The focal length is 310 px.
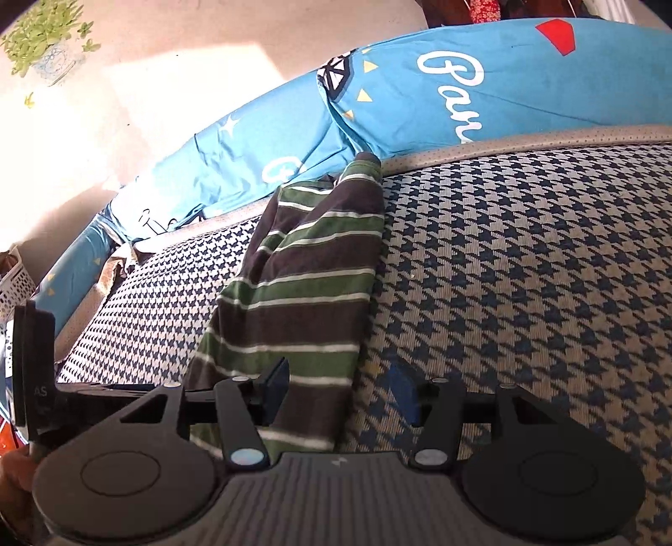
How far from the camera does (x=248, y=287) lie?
12.74 inches

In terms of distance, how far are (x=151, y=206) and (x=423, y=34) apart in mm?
636

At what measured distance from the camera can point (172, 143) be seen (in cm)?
83.2

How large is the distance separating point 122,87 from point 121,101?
5.0 centimetres

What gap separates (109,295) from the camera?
599 millimetres

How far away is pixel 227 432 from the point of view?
0.065 m

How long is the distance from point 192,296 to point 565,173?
0.495 meters

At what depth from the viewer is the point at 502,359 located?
181mm

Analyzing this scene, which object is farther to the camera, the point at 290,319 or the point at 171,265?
the point at 171,265

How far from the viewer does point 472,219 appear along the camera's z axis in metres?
0.268

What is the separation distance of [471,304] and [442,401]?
155mm

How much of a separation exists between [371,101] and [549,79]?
248 mm

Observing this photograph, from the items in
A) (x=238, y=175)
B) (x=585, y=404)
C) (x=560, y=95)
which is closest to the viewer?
(x=585, y=404)

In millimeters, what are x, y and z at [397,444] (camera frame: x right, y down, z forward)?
(36, 93, 173)

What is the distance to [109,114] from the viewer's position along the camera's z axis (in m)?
0.662

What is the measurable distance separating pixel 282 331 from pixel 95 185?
0.930 metres

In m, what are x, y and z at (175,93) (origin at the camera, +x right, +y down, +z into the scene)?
(-0.523, -0.638, 0.760)

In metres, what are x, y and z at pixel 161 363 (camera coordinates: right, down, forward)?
(-0.222, 0.091, 0.343)

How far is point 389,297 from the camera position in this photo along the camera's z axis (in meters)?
0.257

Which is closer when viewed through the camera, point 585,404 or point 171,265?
point 585,404

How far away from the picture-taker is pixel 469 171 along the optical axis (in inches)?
12.45

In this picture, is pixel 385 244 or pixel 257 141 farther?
pixel 257 141

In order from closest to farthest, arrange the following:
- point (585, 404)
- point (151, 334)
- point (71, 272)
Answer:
point (585, 404) < point (151, 334) < point (71, 272)
